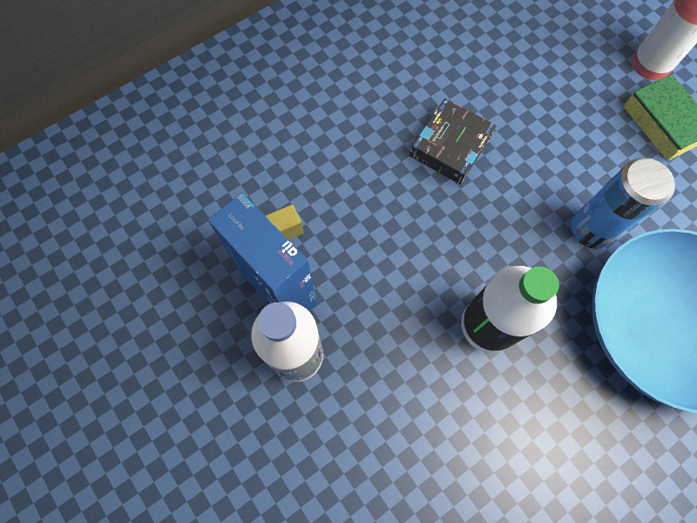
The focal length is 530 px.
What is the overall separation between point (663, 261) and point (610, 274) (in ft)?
0.235

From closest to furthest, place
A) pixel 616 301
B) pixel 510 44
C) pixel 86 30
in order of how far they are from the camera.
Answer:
pixel 616 301
pixel 86 30
pixel 510 44

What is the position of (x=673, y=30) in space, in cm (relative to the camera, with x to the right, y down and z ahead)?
(40.0, -28.3, 64.8)

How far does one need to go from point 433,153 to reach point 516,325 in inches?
10.23

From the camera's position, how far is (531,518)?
547mm

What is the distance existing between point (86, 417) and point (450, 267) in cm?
44.4

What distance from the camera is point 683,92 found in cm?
67.8

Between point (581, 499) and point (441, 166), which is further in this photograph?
point (441, 166)

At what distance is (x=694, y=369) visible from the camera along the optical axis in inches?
23.28

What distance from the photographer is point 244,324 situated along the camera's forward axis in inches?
24.06

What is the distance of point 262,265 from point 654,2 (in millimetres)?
711

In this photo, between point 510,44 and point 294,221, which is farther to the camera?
point 510,44

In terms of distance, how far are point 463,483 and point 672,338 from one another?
293mm

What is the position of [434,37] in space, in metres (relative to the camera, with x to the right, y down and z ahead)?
(0.121, -0.315, 0.743)

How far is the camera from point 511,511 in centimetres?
54.9

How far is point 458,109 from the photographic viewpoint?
2.211 ft

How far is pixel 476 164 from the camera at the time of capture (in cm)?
68.0

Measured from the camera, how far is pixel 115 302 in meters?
0.619

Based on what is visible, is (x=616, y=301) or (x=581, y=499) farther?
(x=616, y=301)

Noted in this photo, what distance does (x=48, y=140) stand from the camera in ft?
2.255

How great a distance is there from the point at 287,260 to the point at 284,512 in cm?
27.4

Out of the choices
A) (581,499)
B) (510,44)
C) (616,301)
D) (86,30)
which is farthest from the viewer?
(510,44)

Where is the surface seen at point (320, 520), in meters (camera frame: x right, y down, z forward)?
(-0.029, 0.268, 0.546)
